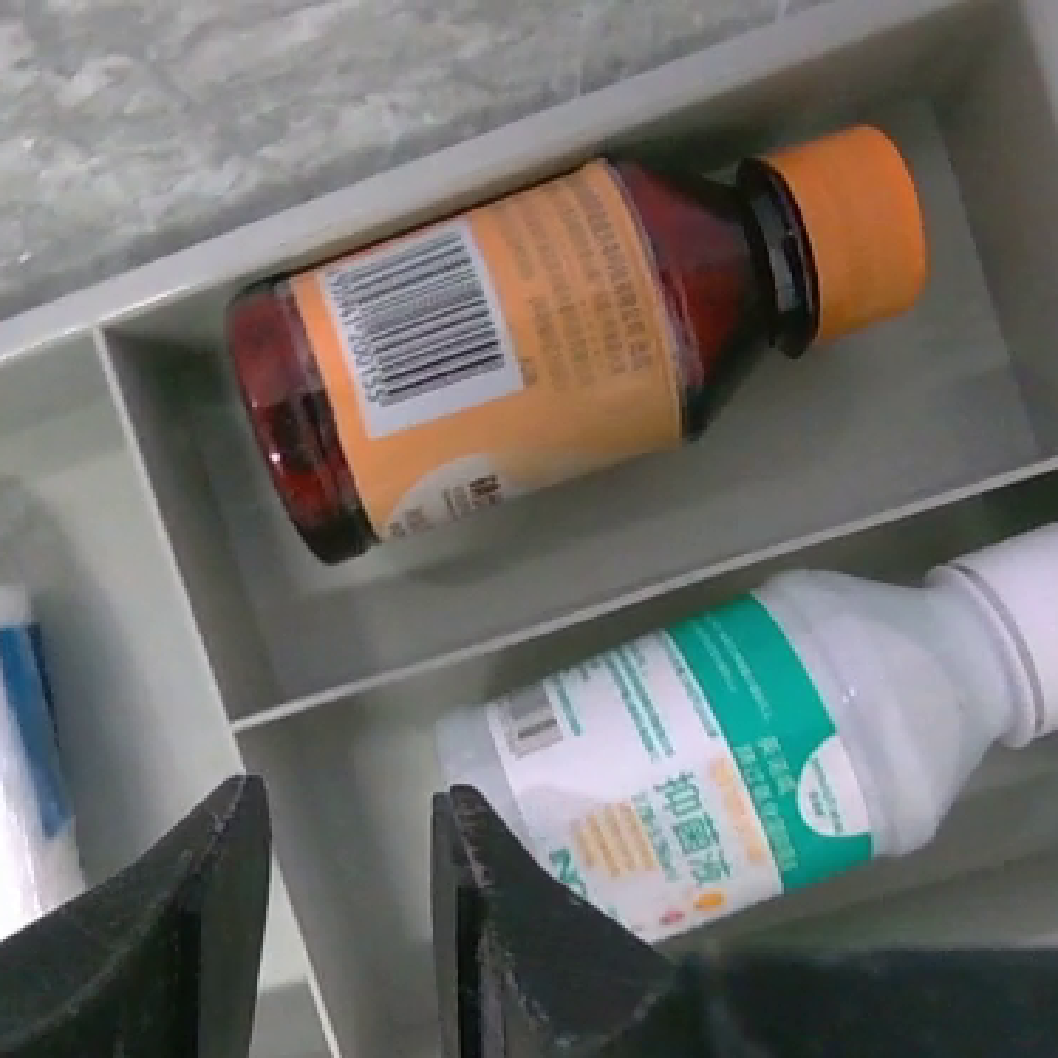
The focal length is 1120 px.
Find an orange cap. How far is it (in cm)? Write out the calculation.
Position in the image: (852, 185)
Opposite edges: (828, 138), (881, 317)
Size in pixels = sqrt((881 - 828)^2 + (317 - 138)^2) = 187 px
Actual size: about 2.6 cm
Distance = focal length * actual size / size in pixels = 1120 * 2.6 / 187 = 15.6 cm
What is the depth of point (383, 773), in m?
0.20
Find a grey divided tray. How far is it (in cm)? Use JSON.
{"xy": [1039, 394], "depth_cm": 17.9}
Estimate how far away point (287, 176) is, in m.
0.20
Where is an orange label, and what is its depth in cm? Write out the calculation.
Position in the image: (493, 346)
Opposite edges: (334, 405), (658, 295)
Size in pixels = sqrt((658 - 334)^2 + (405 - 295)^2) = 342 px
Actual size: about 4.7 cm
Distance = focal length * actual size / size in pixels = 1120 * 4.7 / 342 = 15.4 cm
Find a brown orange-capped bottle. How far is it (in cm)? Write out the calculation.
Position in the image: (555, 332)
Opposite edges: (260, 439), (919, 199)
Size in pixels = sqrt((919 - 260)^2 + (439 - 199)^2) = 701 px
Actual size: about 9.9 cm
Distance = focal length * actual size / size in pixels = 1120 * 9.9 / 701 = 15.8 cm
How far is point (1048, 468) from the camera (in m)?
0.16
